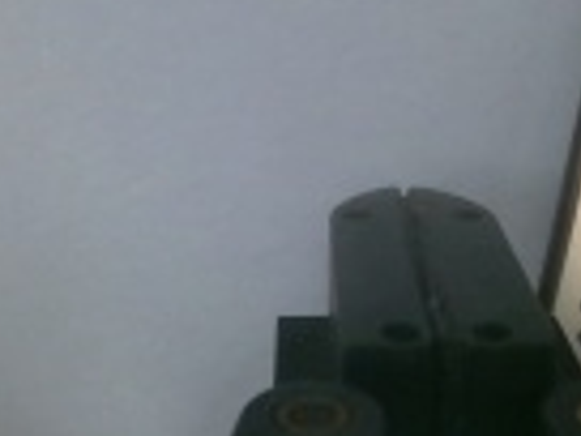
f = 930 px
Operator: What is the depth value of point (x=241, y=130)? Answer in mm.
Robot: Somewhere near 122 mm.
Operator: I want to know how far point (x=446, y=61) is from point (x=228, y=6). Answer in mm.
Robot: ~31 mm
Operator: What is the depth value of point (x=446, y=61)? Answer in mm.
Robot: 117 mm, roughly.
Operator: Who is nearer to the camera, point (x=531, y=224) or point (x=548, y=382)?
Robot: Pretty sure it's point (x=548, y=382).
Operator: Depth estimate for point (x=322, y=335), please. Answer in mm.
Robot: Around 84 mm.
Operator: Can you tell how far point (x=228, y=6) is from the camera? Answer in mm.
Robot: 126 mm or so.
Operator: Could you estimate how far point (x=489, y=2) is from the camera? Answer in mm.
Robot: 117 mm, roughly.
